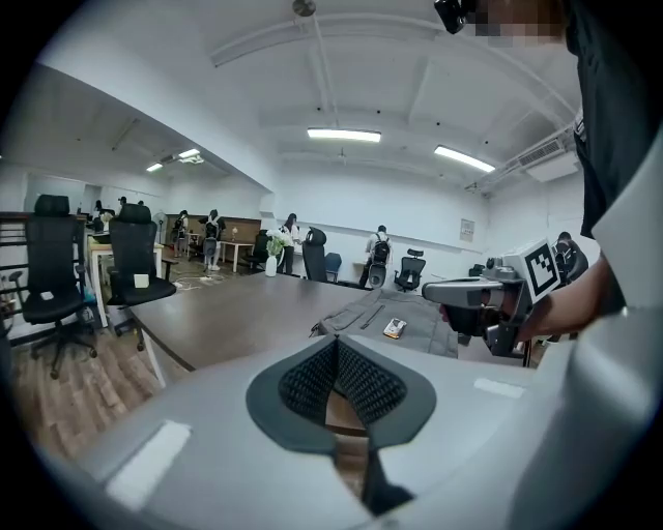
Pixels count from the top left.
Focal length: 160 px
**camera to the spot at pixel column 218, row 190 longer than camera to the spot at pixel column 198, row 278? (yes/no)**
Yes.

**how far away is the spot at pixel column 347, row 260 from the camera in this shot
[feet]**
12.4 ft.

**Say whether the spot at pixel column 461, row 314 sits closer to the lens than the spot at pixel column 396, row 265 does. (yes/no)**
Yes.

